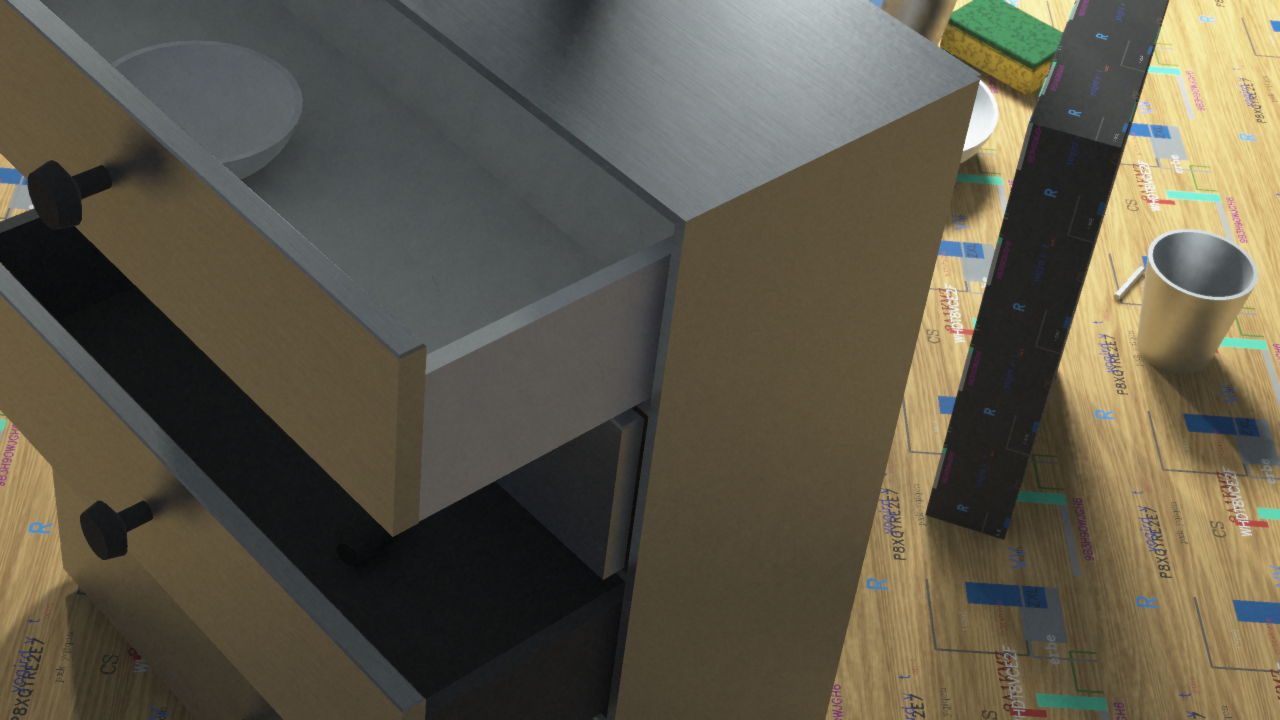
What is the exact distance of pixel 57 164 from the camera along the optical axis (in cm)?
87.3

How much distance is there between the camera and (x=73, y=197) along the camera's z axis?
2.855ft

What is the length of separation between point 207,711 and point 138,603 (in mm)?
73

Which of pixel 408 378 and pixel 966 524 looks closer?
pixel 408 378

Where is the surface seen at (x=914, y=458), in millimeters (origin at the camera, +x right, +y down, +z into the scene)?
(181, 65, 1467)

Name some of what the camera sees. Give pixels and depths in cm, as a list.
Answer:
- box [1043, 257]: 127.3 cm

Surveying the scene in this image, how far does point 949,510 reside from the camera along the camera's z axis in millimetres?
1418

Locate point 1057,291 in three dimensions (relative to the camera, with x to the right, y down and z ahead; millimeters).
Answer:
(241, -40, 1285)

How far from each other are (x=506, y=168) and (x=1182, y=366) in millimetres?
725

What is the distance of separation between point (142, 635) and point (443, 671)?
295 millimetres

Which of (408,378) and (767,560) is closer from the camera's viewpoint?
(408,378)

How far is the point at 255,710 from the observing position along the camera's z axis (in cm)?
116.7

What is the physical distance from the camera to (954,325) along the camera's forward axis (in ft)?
5.16

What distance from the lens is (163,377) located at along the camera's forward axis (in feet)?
3.80

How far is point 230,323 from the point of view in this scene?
0.86 meters

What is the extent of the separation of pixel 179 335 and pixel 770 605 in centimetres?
35.5

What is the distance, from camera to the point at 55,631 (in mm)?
1288

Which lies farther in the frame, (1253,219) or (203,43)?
(1253,219)
